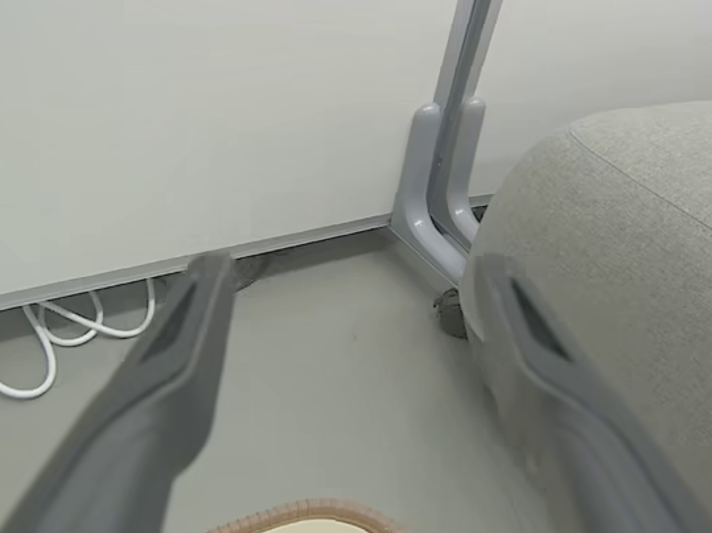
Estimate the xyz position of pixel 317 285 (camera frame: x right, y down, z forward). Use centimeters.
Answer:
(-5.0, 2.4, 85.1)

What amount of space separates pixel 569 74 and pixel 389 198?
0.318 metres

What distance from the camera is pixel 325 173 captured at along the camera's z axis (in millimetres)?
768

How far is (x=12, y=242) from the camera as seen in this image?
0.615 meters

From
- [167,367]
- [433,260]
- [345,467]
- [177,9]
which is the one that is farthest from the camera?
[433,260]

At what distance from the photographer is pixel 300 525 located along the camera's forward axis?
0.431 m

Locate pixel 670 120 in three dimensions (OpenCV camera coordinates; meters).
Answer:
(0.282, -0.131, 0.562)

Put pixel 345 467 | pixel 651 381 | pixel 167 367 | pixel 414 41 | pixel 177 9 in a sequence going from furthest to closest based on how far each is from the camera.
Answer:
pixel 414 41 → pixel 345 467 → pixel 177 9 → pixel 651 381 → pixel 167 367

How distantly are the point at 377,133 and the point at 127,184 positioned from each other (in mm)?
292

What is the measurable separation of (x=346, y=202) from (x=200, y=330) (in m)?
0.728

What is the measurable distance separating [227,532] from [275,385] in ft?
0.999

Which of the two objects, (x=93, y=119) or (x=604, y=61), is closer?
(x=93, y=119)

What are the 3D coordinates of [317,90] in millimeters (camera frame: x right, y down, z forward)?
(-41, -191, 688)

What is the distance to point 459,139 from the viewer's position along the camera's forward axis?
841 millimetres

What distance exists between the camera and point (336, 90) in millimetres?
701

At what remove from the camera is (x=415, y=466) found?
0.653 metres

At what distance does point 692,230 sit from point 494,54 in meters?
0.420

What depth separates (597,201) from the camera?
1.667 feet

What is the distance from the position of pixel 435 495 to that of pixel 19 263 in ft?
1.510

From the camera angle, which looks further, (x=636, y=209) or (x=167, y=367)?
(x=636, y=209)

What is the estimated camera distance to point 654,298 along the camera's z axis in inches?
18.19

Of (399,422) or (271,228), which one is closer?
(399,422)

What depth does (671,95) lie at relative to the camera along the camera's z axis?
1047mm
